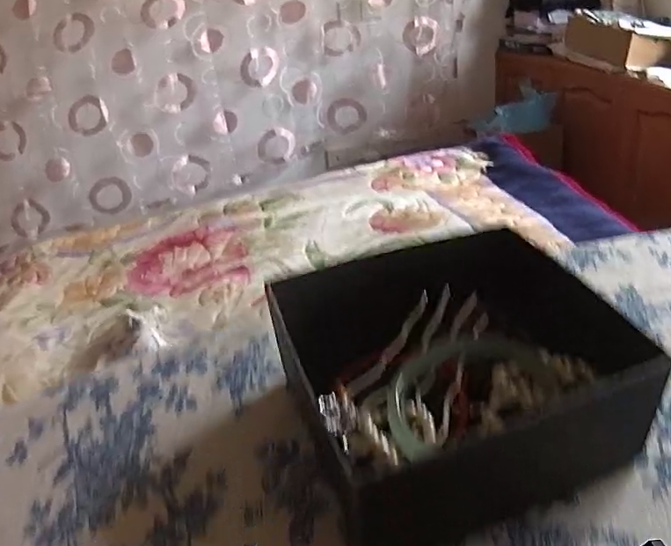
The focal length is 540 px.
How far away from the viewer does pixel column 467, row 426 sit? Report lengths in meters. 0.212 m
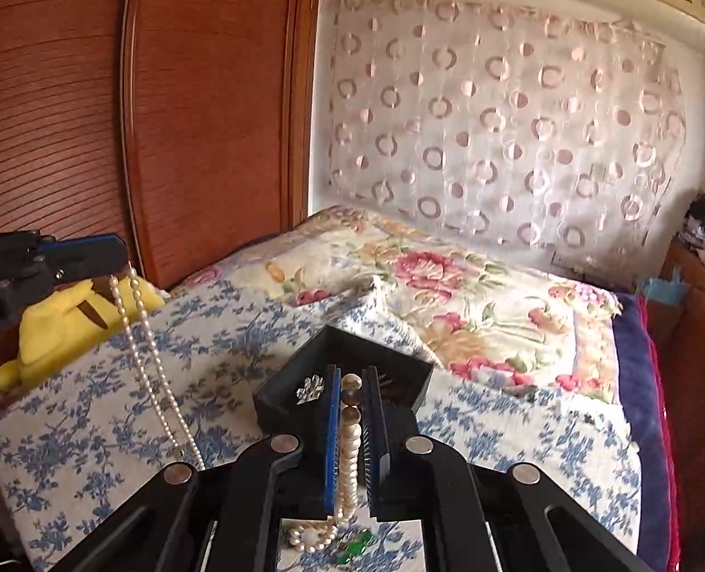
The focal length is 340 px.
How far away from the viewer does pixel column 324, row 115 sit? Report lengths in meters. 2.166 m
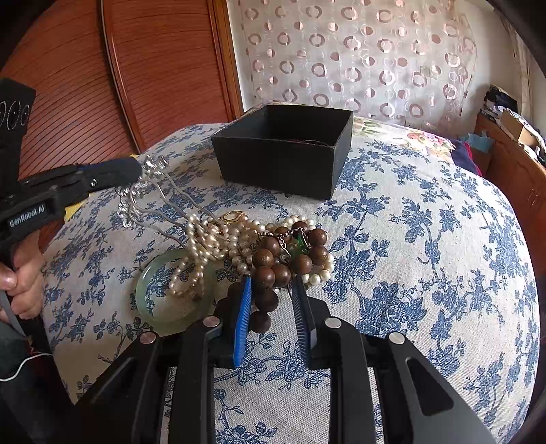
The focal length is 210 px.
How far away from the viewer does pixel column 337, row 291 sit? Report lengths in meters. 0.133 m
